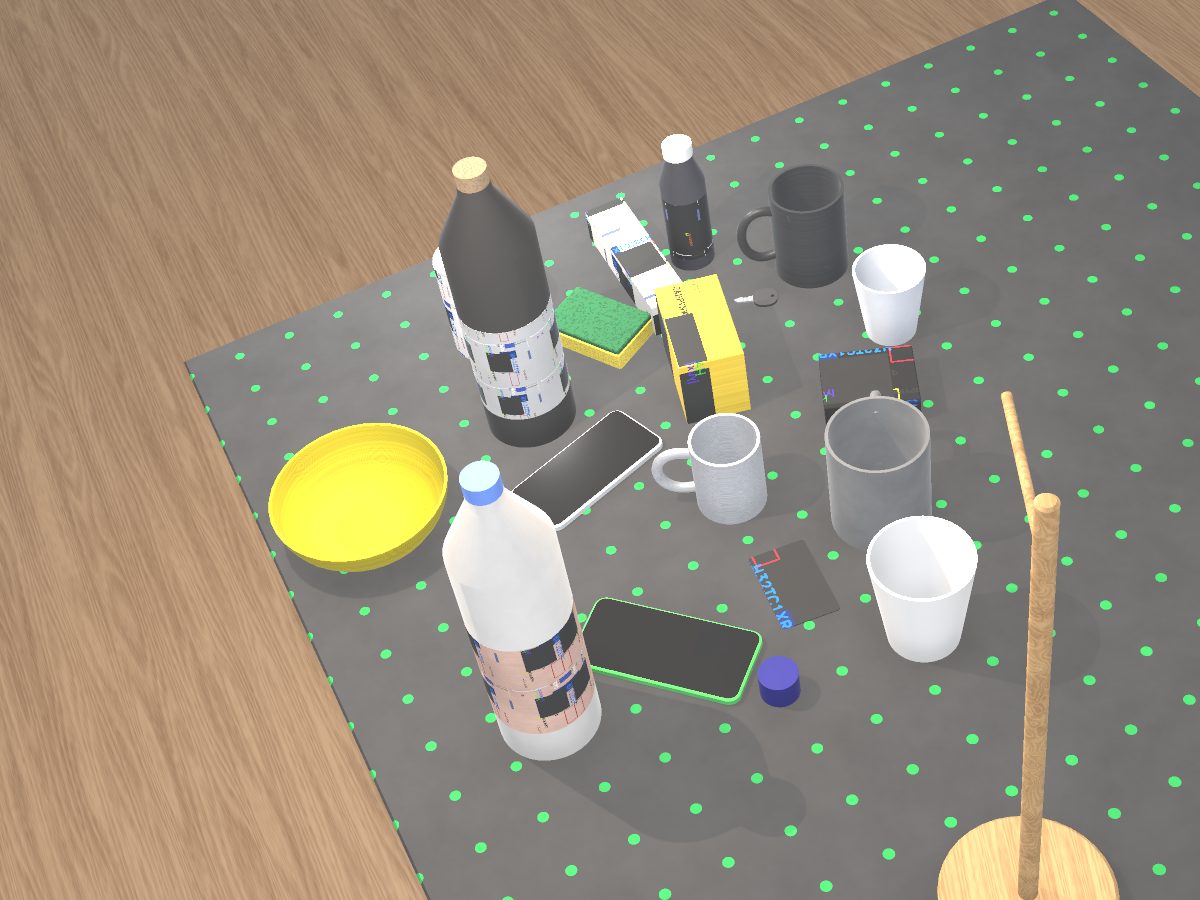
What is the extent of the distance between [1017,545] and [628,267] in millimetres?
505

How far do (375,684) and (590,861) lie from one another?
10.64 inches

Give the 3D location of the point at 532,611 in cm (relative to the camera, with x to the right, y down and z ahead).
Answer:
(-5.1, 12.2, 138.2)

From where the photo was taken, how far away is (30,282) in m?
3.324

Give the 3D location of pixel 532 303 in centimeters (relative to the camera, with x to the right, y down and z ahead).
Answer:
(-6.1, -13.2, 164.7)

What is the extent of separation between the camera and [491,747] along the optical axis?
1.541 m

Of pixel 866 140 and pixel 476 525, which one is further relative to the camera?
pixel 866 140

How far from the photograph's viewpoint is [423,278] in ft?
6.427

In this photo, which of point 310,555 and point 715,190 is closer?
point 310,555

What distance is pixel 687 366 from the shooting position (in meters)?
1.702

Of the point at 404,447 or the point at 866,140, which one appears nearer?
the point at 404,447

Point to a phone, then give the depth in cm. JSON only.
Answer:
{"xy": [589, 468], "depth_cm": 172.7}

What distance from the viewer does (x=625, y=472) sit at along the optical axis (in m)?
1.718

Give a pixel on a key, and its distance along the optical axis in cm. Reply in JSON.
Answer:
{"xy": [761, 297], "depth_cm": 185.7}

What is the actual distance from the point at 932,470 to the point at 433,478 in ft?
1.523

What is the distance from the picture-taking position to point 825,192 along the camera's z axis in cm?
185.1

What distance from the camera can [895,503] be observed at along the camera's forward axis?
1570mm

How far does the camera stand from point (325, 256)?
325.0cm

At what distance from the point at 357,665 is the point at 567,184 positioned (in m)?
1.801
